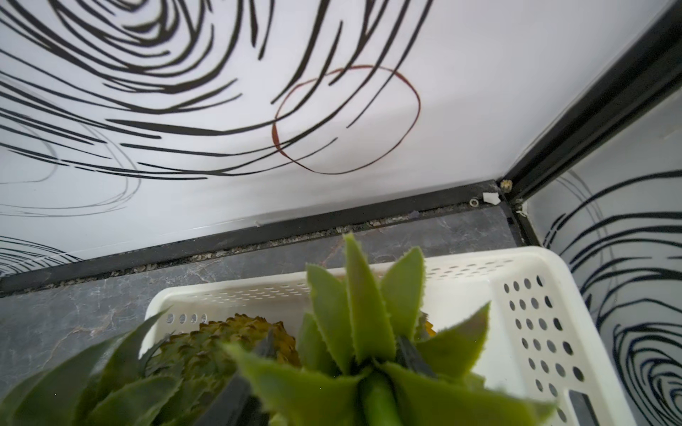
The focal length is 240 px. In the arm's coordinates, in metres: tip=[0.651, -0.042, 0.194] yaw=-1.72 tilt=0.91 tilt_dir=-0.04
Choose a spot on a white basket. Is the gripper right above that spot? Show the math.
White basket: pixel (524, 278)
Spot straight below the gripper: (335, 347)
Gap right in the picture ≈ 0.146 m
Gap up in the picture ≈ 0.045 m
Picture right, in the arm's axes = (cos(yaw), sin(yaw)) = (cos(-1.72), sin(-1.72)) = (-0.149, -0.989)
Picture up, in the arm's axes = (-sin(yaw), cos(yaw)) = (0.989, -0.149)
Move = gap right × picture right + gap up × picture up = 0.146 × (-0.149, -0.989) + 0.045 × (0.989, -0.149) = (0.023, -0.151) m
Goal = tip + move = (0.651, -0.042) + (0.023, -0.151) = (0.674, -0.193) m
Distance to move = √(0.023² + (-0.151)²) = 0.153 m
Lined up (within 0.02 m)? 0.153 ≥ 0.02, so no
